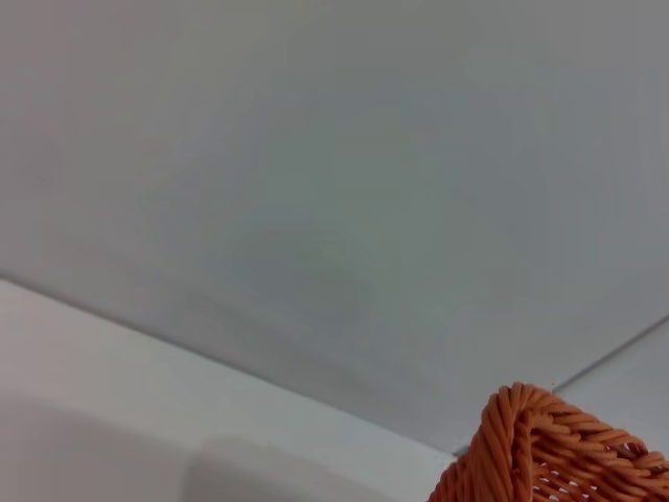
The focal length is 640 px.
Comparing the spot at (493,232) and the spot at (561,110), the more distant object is the spot at (493,232).
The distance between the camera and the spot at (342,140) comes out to 11.2 inches.
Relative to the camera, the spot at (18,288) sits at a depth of 13.5 inches.
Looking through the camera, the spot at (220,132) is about 11.1 inches away.
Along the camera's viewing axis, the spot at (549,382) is 16.6 inches out.
